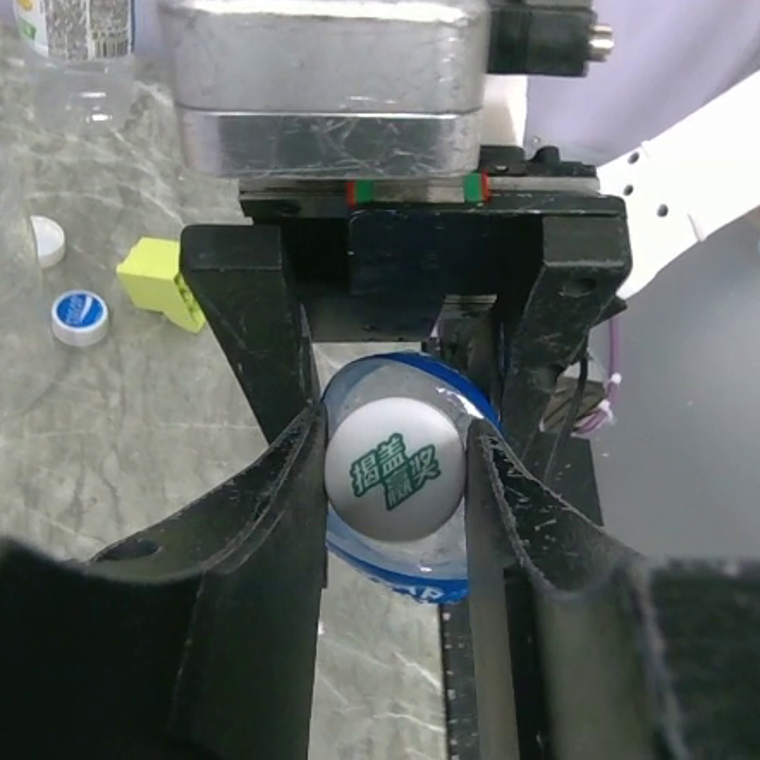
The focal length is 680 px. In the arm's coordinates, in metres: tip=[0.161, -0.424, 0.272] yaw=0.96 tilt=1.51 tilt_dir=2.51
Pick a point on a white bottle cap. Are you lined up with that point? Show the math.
White bottle cap: pixel (79, 312)
Spot straight below the gripper: (248, 655)
Offset right in the picture ≈ -0.130 m
Offset up in the picture ≈ 0.170 m
Picture right, in the arm's axes = (cos(yaw), sin(yaw)) = (cos(0.96), sin(0.96)) = (0.574, 0.819)
Picture up, in the arm's axes = (-sin(yaw), cos(yaw)) = (-0.819, 0.574)
Move = offset right * picture right + offset up * picture up = -0.130 * (0.574, 0.819) + 0.170 * (-0.819, 0.574) = (-0.214, -0.009) m
Goal = tip + move = (0.161, -0.424) + (-0.214, -0.009) = (-0.053, -0.433) m
Length of the move = sqrt((-0.214)^2 + (-0.009)^2) = 0.214 m
Lined up (within 0.02 m)? 0.214 >= 0.02, so no
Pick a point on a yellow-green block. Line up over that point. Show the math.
Yellow-green block: pixel (148, 274)
Spot straight below the gripper: (248, 655)
Offset right in the picture ≈ -0.097 m
Offset up in the picture ≈ 0.191 m
Picture right, in the arm's axes = (cos(yaw), sin(yaw)) = (cos(0.96), sin(0.96)) = (0.574, 0.819)
Picture up, in the arm's axes = (-sin(yaw), cos(yaw)) = (-0.819, 0.574)
Move = offset right * picture right + offset up * picture up = -0.097 * (0.574, 0.819) + 0.191 * (-0.819, 0.574) = (-0.212, 0.030) m
Goal = tip + move = (0.161, -0.424) + (-0.212, 0.030) = (-0.051, -0.394) m
Length of the move = sqrt((-0.212)^2 + 0.030^2) = 0.214 m
Lined up before moving (within 0.02 m)? 0.214 >= 0.02, so no
